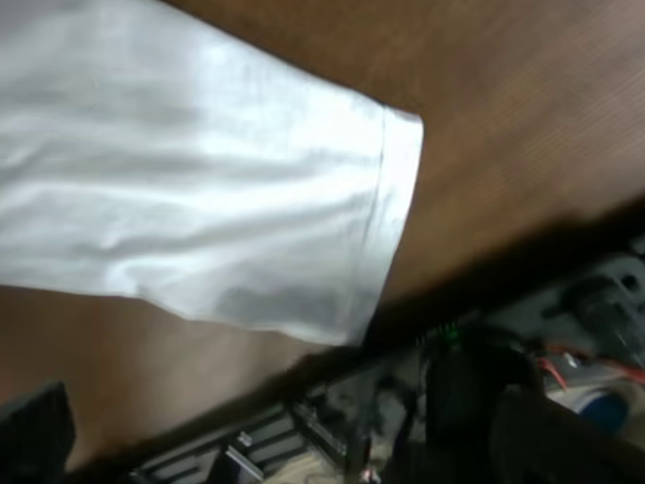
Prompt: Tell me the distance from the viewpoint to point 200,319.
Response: 0.355 metres

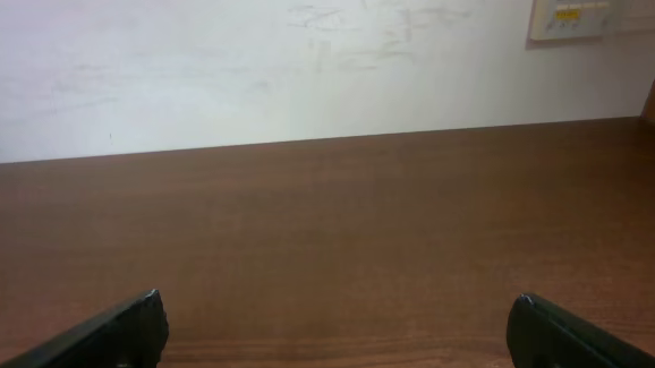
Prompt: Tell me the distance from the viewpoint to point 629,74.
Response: 0.581 metres

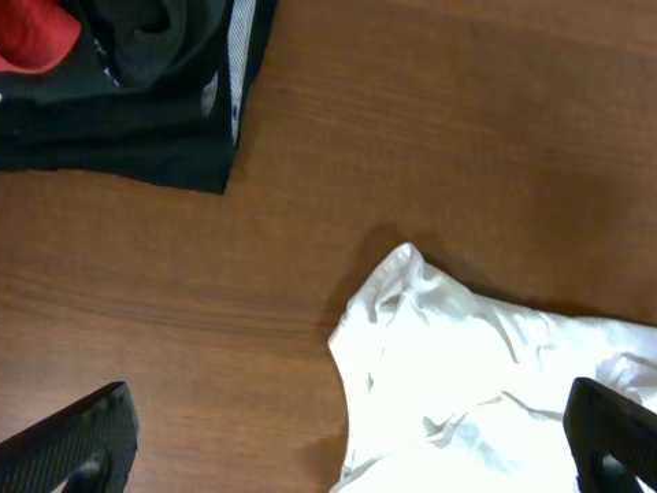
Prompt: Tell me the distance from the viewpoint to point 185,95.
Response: 0.267 metres

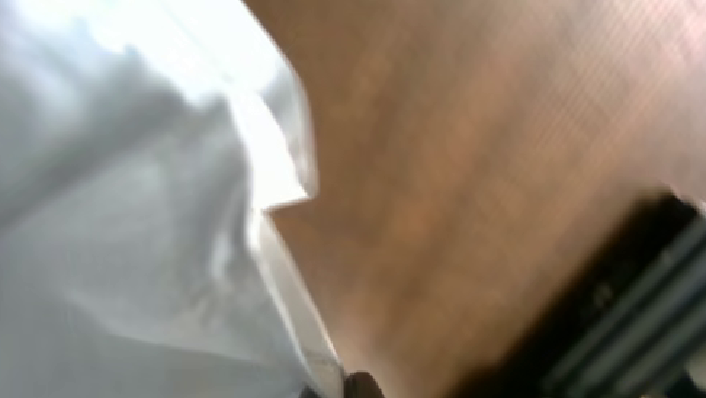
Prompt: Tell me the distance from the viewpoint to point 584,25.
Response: 0.162 metres

